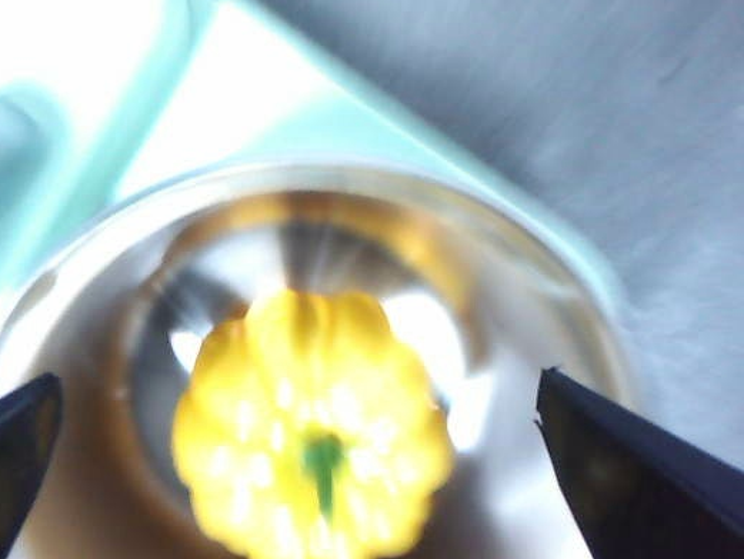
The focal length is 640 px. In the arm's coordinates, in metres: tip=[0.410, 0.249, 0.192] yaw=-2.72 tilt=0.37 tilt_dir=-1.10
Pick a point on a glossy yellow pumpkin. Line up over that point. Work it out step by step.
Glossy yellow pumpkin: at (314, 433)
Where the gripper would land: (304, 347)
Error right in the image ≈ 0.003 m
Error up in the image ≈ -0.022 m
Image right, in the arm's axes = (cos(yaw), sin(yaw)) = (cos(-2.72), sin(-2.72)) = (-0.912, -0.409)
Image up, in the arm's axes = (-sin(yaw), cos(yaw)) = (0.409, -0.912)
Move = error right × image right + error up × image up = 0.003 × (-0.912, -0.409) + (-0.022) × (0.409, -0.912) = (-0.012, 0.019) m
Target = tip + move = (0.410, 0.249) + (-0.012, 0.019) = (0.398, 0.268) m
Distance to move = √((-0.012)² + 0.019²) = 0.022 m
Lined up already (within 0.02 m)? 0.022 ≥ 0.02, so no
